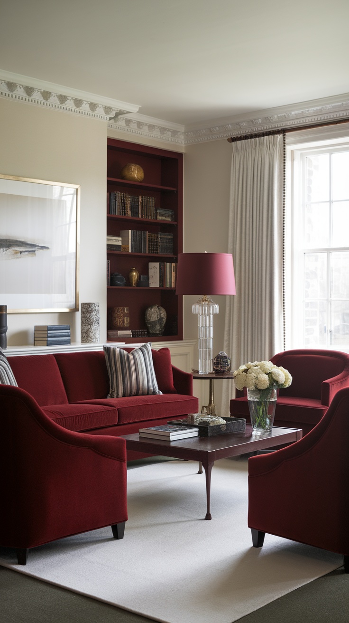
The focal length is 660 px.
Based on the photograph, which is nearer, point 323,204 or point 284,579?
point 284,579

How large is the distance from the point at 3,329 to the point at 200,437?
1.93m

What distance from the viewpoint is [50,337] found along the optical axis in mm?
5516

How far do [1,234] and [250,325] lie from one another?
2505mm

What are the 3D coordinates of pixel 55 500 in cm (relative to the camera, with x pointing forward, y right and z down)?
(311, -55, 88)

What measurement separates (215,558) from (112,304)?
390cm

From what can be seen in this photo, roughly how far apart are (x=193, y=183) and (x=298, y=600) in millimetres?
5132

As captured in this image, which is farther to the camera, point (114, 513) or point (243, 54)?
point (243, 54)

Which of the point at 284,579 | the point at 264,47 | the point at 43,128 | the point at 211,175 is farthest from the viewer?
the point at 211,175

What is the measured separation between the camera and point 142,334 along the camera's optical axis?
6.79 meters

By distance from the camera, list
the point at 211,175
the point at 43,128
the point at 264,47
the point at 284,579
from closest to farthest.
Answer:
the point at 284,579
the point at 264,47
the point at 43,128
the point at 211,175

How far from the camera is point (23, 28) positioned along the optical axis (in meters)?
4.41

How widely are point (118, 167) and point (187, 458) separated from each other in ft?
13.0

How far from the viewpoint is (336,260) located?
6168 mm

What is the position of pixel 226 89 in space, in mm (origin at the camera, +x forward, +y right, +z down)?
(5715, 451, -1906)

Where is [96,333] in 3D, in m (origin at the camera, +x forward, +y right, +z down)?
(5.91, -0.70, 0.20)

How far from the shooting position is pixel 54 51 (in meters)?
4.83

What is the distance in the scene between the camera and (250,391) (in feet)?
13.4

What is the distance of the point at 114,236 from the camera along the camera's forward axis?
267 inches

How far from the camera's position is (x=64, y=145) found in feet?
19.3

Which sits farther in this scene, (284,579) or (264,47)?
(264,47)

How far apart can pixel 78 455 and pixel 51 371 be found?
183 cm

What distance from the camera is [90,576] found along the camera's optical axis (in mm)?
2963
